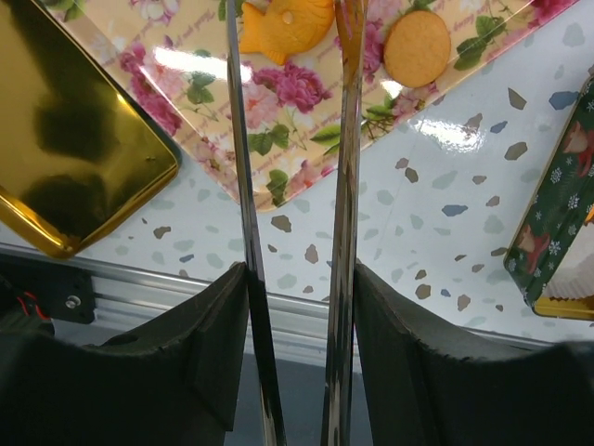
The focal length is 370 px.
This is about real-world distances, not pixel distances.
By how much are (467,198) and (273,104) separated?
0.542 ft

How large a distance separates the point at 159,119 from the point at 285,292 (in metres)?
0.189

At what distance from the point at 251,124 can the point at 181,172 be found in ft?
0.242

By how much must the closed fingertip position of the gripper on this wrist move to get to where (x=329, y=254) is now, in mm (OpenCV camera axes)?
(23, 5, 175)

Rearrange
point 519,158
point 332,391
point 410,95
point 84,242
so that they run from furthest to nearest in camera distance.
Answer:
point 84,242
point 519,158
point 410,95
point 332,391

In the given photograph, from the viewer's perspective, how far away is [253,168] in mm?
282

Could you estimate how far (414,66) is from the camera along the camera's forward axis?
228mm

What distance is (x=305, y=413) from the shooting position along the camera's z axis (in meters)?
0.455

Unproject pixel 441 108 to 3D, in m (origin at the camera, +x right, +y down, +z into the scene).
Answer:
(0.094, -0.083, 0.250)

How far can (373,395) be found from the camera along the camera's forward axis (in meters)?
0.105

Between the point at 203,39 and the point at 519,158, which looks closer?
the point at 203,39

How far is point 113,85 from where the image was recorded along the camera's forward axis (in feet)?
0.837

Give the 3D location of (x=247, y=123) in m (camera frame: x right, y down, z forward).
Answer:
(-0.041, -0.076, 0.262)

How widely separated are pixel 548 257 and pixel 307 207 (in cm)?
18.0

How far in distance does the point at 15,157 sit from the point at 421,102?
12.50 inches

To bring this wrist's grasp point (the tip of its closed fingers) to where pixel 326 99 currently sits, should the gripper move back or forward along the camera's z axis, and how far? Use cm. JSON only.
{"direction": "forward", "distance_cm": 10.0}

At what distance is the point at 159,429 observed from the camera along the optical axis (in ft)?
0.203

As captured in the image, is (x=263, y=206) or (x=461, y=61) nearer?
(x=461, y=61)

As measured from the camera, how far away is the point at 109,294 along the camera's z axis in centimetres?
37.0

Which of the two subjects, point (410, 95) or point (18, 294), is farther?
point (18, 294)

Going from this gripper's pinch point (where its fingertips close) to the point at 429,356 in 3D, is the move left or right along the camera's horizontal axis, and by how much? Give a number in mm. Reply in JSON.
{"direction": "right", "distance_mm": 22}

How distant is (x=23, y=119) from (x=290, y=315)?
0.279 meters

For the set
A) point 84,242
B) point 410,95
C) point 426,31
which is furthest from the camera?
point 84,242

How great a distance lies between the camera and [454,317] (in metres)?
0.355

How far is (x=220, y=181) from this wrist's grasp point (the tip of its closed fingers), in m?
0.149

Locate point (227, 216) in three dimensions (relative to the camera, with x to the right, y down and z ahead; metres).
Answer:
(-0.065, -0.011, 0.311)

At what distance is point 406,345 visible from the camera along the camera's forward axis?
74 millimetres
